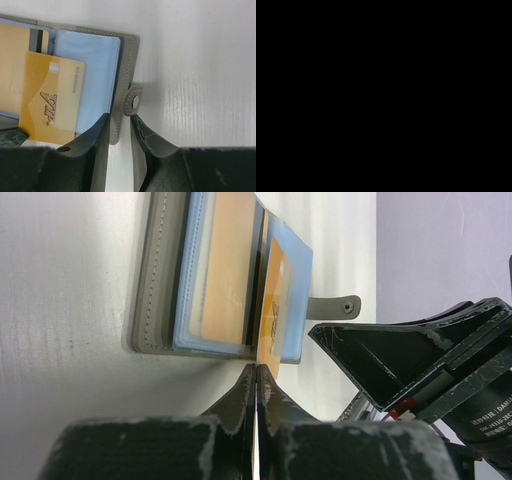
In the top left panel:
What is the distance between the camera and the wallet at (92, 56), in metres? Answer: 0.15
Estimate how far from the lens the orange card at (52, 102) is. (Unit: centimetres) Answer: 16
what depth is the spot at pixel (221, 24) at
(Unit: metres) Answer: 0.14
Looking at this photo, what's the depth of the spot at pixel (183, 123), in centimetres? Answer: 16
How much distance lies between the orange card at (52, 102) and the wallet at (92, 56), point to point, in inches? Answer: 2
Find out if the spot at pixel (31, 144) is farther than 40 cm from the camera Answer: No.
